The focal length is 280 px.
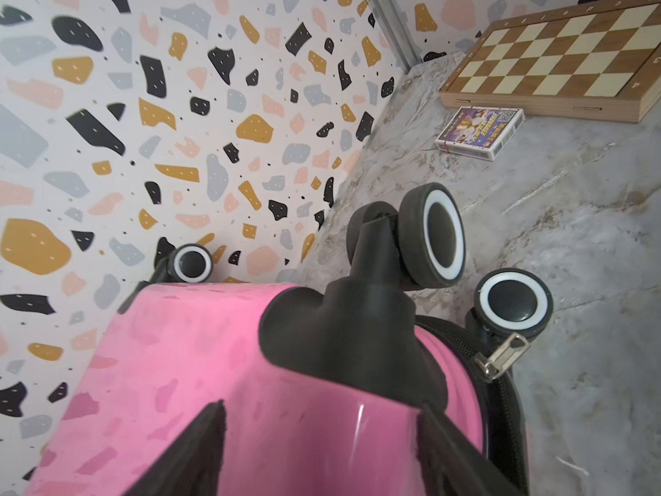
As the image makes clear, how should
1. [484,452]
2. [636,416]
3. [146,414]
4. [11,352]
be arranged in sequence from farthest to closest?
1. [11,352]
2. [636,416]
3. [146,414]
4. [484,452]

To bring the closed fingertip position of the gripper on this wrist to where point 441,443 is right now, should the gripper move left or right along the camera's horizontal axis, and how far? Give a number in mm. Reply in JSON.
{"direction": "right", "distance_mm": 33}

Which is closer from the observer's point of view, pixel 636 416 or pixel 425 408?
pixel 425 408

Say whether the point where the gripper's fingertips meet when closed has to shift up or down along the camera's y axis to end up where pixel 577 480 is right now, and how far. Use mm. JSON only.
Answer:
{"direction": "down", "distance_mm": 100}

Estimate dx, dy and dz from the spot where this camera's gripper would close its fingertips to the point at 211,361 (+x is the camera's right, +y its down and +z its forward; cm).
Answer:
(-6.0, 0.3, 4.9)

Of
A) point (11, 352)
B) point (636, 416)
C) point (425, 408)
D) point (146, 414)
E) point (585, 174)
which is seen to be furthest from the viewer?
point (11, 352)

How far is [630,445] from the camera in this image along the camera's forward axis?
0.624 feet

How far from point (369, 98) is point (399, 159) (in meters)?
0.19

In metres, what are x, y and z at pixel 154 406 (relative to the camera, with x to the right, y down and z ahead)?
(-0.105, 0.088, 0.160)

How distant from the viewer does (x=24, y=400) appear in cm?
33.4

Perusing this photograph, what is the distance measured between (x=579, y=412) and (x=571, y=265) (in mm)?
114

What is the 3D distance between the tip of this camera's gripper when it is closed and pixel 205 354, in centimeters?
8.7

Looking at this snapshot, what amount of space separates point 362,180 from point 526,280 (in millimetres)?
326

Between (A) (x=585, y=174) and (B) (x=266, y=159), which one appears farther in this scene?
(B) (x=266, y=159)

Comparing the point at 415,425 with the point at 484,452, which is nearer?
the point at 415,425

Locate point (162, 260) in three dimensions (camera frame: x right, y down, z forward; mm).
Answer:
(-232, 17, 376)

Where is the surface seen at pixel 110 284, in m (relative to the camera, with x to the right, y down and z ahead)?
(-0.302, 0.047, 0.369)

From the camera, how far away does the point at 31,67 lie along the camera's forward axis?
0.30m

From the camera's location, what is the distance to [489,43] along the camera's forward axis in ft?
1.35

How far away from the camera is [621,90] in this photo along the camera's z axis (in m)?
0.27

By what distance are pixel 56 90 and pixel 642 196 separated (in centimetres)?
60.0

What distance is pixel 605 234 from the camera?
0.25 m

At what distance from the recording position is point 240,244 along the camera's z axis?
466 mm

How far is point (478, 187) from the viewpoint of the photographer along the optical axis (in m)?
0.35

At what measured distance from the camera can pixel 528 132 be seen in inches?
13.48

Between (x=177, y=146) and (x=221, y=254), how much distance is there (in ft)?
0.53

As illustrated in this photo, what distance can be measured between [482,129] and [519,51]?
10.3cm
